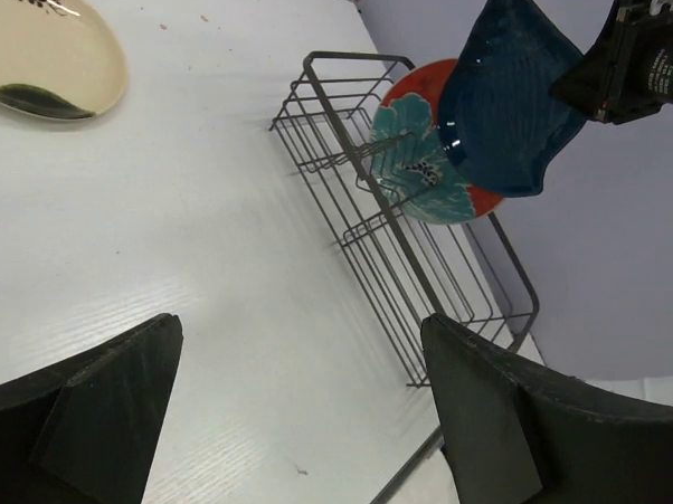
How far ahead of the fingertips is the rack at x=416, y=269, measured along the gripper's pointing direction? 197 mm.
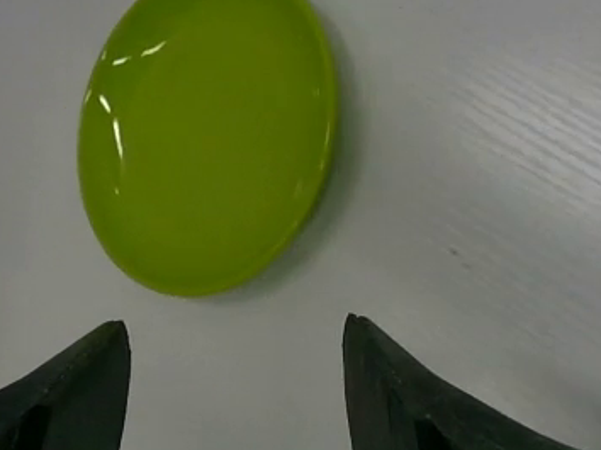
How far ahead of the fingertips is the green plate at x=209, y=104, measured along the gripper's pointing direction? 168 mm.
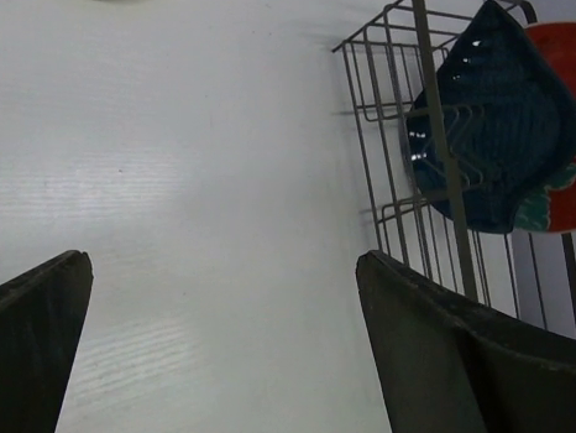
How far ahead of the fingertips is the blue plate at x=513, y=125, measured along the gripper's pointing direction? 257 mm.
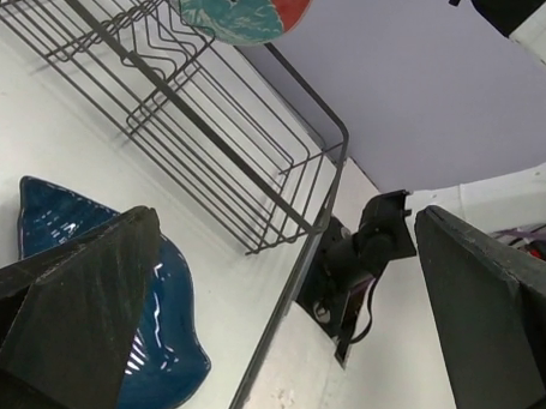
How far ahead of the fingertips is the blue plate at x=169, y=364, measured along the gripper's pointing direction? 28 mm.
